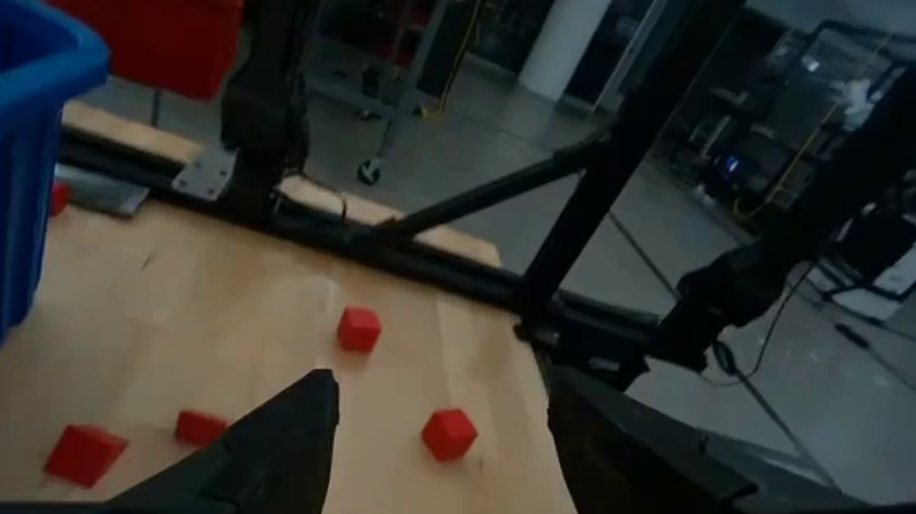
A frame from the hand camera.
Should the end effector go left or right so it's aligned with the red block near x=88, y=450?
left

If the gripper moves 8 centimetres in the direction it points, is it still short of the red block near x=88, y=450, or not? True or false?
true

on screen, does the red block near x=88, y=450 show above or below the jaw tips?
below

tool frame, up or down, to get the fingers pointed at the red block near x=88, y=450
down

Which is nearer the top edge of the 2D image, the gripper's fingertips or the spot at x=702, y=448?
the gripper's fingertips

